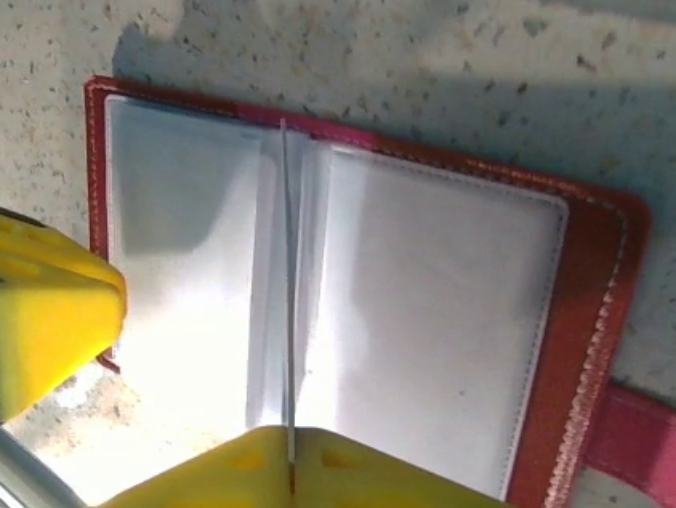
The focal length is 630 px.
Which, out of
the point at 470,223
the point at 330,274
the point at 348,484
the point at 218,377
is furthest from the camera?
the point at 218,377

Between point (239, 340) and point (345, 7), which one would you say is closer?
point (345, 7)

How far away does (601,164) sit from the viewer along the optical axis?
123 mm

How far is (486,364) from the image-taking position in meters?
0.139

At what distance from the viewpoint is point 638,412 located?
13.2 cm

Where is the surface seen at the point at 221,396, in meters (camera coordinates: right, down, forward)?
(-0.034, 0.042, 0.183)

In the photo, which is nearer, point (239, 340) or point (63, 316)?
point (63, 316)

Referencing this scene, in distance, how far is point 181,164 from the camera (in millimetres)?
165

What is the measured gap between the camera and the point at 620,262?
0.389ft

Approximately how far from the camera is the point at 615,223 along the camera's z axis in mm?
118

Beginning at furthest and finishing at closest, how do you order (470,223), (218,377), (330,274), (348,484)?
(218,377) > (330,274) > (470,223) > (348,484)

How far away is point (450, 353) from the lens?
0.469 feet

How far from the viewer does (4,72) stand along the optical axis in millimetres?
216

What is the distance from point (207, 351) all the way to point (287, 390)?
0.032 meters

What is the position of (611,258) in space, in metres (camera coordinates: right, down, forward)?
(0.050, 0.001, 0.120)

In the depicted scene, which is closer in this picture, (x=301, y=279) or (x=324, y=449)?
(x=324, y=449)

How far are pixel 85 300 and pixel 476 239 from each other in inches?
3.82

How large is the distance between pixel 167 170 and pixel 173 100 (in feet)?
0.070

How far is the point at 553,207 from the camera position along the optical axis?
122 mm

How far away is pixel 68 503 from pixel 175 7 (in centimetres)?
23.7

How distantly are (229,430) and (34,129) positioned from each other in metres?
0.128

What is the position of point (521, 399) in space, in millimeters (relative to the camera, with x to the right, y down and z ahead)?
(38, 31, 137)

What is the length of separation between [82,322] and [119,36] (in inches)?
3.39
